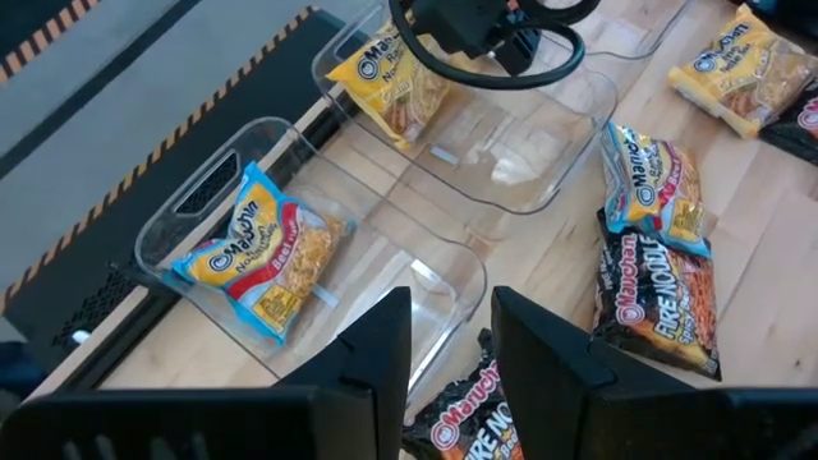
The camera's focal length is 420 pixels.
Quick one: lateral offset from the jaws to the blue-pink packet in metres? 0.15m to the left.
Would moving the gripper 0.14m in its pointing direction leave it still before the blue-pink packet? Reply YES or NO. YES.
